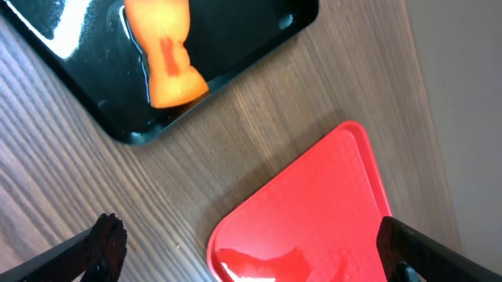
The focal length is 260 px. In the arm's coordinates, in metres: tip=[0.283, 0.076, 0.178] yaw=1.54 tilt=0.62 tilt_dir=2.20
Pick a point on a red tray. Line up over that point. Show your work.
Red tray: pixel (296, 236)
Going straight down, the gripper lands at: (159, 158)
Offset right in the image ≈ 0.185 m
Offset up in the image ≈ -0.125 m
Image right, in the arm's axes = (cos(yaw), sin(yaw)) = (cos(1.54), sin(1.54)) = (0.031, 1.000)
Image up, in the arm's axes = (-sin(yaw), cos(yaw)) = (-1.000, 0.031)
Move = offset right × image right + offset up × image up = 0.185 × (0.031, 1.000) + (-0.125) × (-1.000, 0.031) = (0.131, 0.181) m
Target = tip + move = (0.283, 0.076) + (0.131, 0.181) = (0.414, 0.257) m
Distance to move = √(0.131² + 0.181²) = 0.223 m
Already lined up (within 0.02 m)? 0.223 ≥ 0.02, so no
